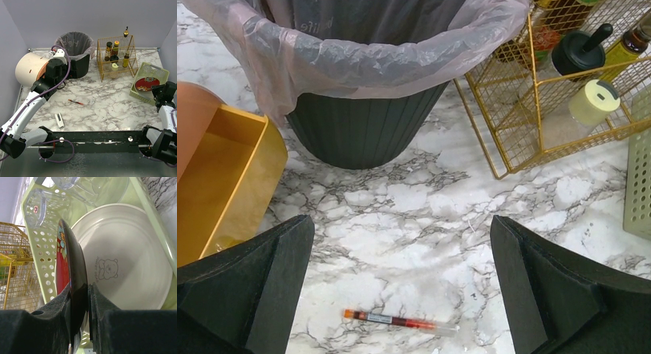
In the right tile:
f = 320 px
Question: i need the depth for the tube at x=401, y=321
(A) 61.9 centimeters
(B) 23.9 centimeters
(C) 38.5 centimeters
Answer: (C)

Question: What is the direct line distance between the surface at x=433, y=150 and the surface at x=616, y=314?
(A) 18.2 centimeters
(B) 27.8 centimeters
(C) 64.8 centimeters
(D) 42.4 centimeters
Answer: (D)

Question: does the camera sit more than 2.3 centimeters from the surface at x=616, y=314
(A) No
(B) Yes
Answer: (B)

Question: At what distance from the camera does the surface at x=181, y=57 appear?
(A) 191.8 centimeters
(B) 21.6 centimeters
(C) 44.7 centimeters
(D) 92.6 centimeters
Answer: (C)

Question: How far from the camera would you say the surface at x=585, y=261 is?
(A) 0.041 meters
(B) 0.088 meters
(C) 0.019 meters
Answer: (B)

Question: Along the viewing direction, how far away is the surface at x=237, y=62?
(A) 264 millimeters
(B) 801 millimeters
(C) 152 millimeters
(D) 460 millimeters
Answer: (D)

